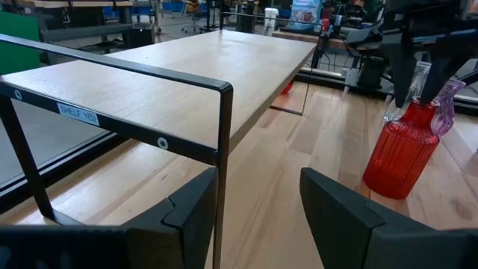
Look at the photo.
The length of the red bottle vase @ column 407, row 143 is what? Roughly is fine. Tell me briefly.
It measures roughly 123 millimeters.
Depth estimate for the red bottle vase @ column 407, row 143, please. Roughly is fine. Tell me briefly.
Approximately 279 millimeters.
